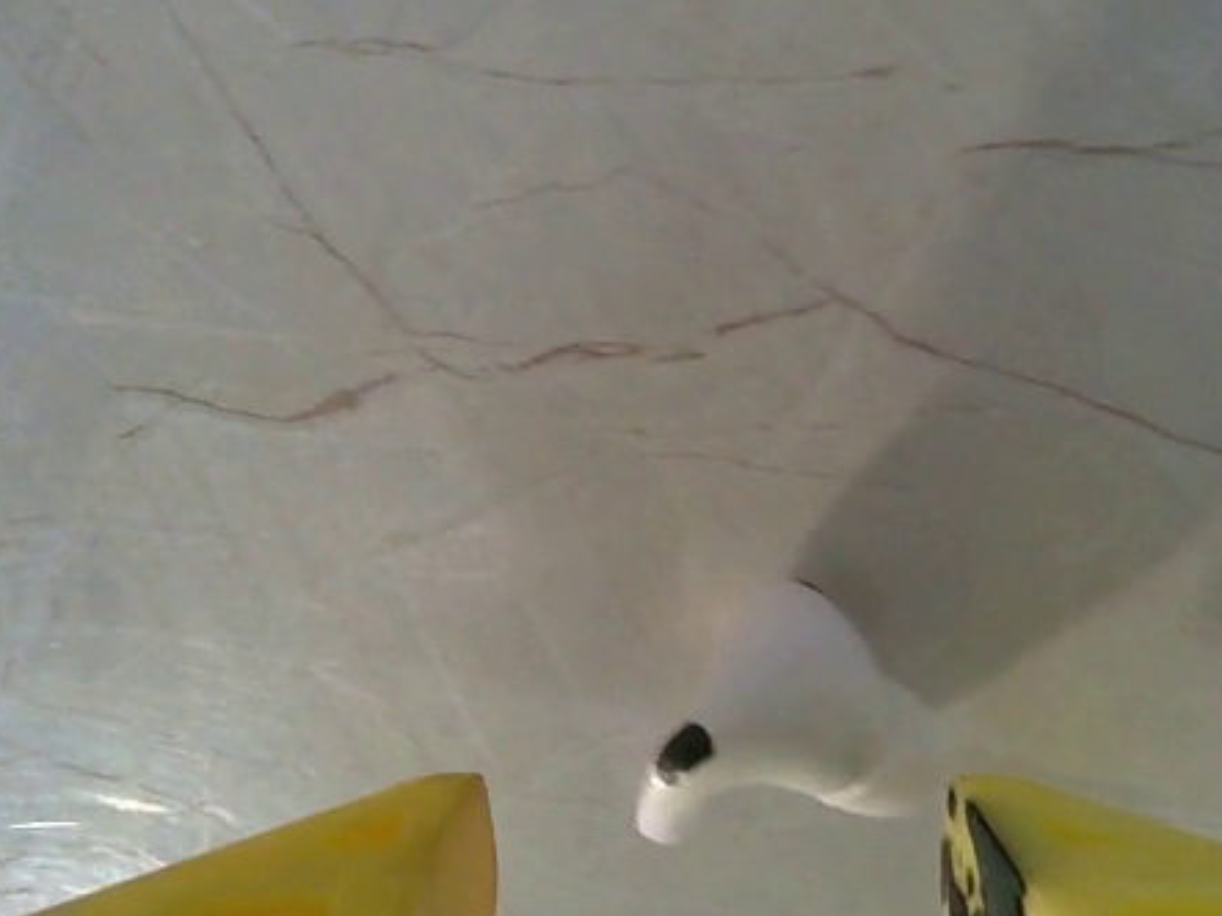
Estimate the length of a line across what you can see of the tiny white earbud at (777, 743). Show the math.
True span ≈ 2.2 cm
Endpoints: (704, 697), (895, 818)
Span in the image = √((895 - 704)² + (818 - 697)²) = 226 px
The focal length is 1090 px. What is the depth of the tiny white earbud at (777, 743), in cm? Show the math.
Depth = focal length × true span / span in the image = 1090 × 2.2 / 226 = 10.6 cm
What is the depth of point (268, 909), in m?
0.07
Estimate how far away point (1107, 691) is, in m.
0.09
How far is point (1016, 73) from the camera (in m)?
0.08
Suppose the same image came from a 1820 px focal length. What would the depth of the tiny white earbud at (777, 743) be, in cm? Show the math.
Depth = focal length × true span / span in the image = 1820 × 2.2 / 226 = 17.7 cm
